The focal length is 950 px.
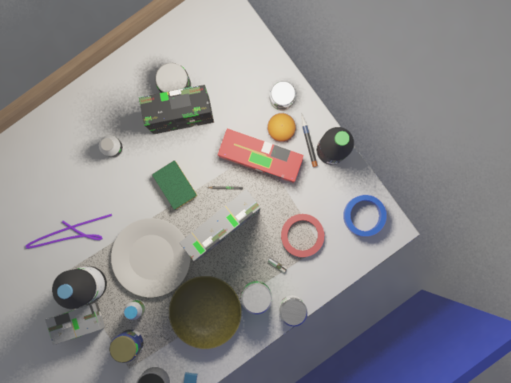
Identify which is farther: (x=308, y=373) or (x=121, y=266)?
(x=308, y=373)

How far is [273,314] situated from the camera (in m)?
2.368

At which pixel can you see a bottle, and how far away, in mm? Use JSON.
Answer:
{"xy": [334, 145], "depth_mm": 2142}

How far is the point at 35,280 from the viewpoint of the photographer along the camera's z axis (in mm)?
2372

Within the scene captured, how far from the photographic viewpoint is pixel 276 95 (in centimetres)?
229.6

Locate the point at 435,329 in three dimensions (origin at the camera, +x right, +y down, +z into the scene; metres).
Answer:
(0.475, 0.366, 2.508)

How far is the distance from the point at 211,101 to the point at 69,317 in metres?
0.634

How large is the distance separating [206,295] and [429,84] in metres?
1.294

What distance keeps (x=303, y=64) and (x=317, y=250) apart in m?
1.069

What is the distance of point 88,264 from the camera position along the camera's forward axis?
2373 mm

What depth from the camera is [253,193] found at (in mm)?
2380

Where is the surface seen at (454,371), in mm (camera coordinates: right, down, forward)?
(424, 383, 2021)

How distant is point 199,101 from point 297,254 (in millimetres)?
465

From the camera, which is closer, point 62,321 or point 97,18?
point 62,321

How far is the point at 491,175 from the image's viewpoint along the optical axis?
323.2cm

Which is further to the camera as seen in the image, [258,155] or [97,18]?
[97,18]

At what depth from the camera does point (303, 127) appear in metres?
2.375

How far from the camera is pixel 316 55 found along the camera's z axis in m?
3.249
